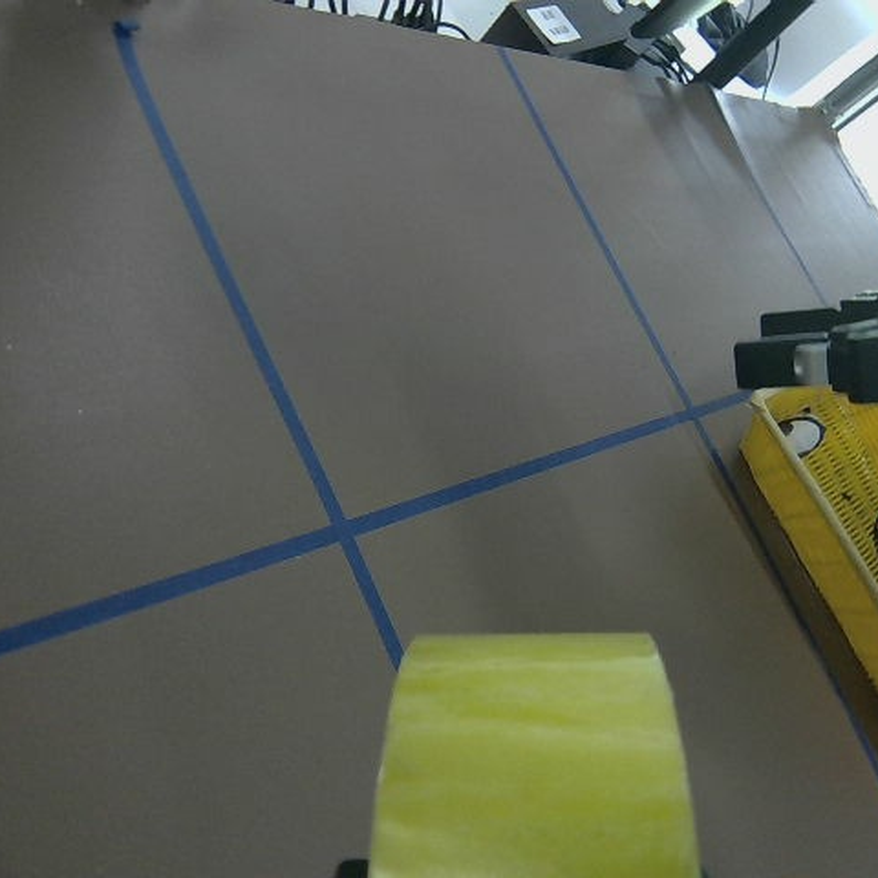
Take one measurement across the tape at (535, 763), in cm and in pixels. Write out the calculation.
Actual size ≈ 4.4 cm
Opposite edges: (383, 756), (683, 756)
Size in the image = 683 - 383 = 300 px
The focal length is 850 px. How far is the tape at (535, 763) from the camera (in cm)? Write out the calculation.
Distance = focal length × actual size / size in the image = 850 × 4.4 / 300 = 12.5 cm
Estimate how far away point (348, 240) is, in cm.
57.3
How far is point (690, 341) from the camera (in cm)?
80.2
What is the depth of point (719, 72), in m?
1.146
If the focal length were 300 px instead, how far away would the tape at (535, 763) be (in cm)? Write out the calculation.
Distance = focal length × actual size / size in the image = 300 × 4.4 / 300 = 4.4 cm
